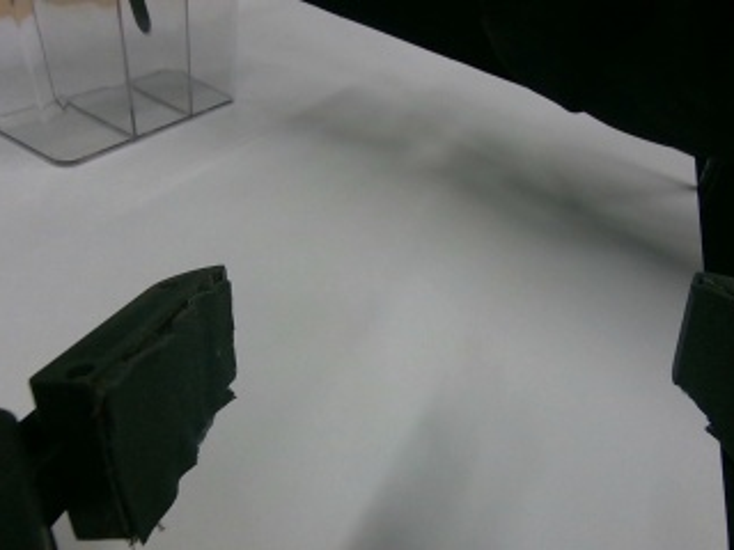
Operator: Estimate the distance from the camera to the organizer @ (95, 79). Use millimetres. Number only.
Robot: 253
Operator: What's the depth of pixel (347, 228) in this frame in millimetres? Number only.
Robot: 267
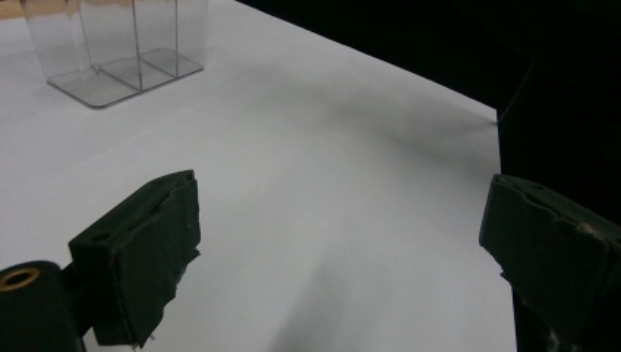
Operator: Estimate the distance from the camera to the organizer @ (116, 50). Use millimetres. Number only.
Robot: 239
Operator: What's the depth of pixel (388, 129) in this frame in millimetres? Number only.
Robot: 340
